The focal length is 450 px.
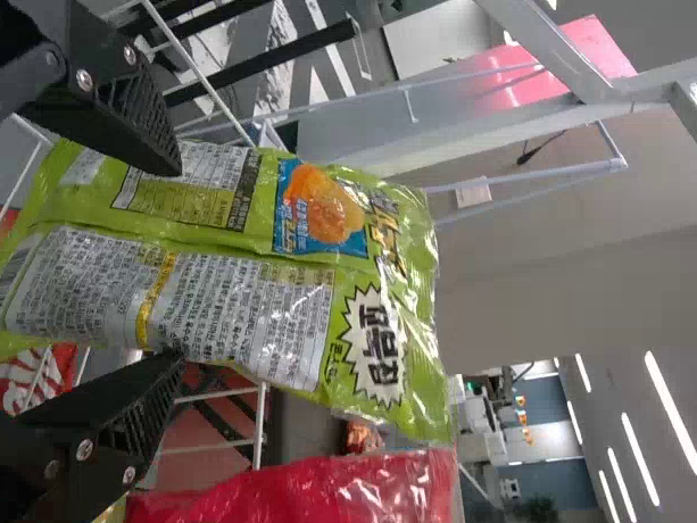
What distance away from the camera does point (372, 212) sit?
250 mm

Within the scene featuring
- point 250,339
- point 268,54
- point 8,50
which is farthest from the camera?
point 268,54

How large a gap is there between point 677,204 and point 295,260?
1.50 meters

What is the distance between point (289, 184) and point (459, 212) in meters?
1.37

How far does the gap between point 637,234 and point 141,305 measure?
147.0 centimetres

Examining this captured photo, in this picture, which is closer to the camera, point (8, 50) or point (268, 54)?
point (8, 50)

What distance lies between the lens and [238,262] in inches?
7.97

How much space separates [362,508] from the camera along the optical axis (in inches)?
6.32

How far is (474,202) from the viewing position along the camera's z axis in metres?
1.53

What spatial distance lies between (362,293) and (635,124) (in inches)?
67.85

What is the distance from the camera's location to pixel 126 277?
181 mm

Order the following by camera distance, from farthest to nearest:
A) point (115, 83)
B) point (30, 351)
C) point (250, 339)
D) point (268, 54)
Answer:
point (268, 54) → point (30, 351) → point (250, 339) → point (115, 83)

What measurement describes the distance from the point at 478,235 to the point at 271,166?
134.4 centimetres

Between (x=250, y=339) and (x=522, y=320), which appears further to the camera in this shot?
(x=522, y=320)

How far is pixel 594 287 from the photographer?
4.802 ft

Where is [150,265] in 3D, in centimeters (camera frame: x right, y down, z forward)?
(-8.3, 0.2, 18.8)

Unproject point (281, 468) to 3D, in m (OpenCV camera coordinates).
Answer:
(-0.026, 0.081, 0.173)

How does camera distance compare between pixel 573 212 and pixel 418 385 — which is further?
pixel 573 212

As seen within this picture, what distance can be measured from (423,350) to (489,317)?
1.48 meters

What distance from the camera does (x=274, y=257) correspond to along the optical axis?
0.21 metres

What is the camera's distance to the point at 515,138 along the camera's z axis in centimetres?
27.1

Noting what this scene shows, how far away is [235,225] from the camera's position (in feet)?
0.69

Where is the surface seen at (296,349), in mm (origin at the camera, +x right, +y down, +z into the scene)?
(-22, 37, 187)
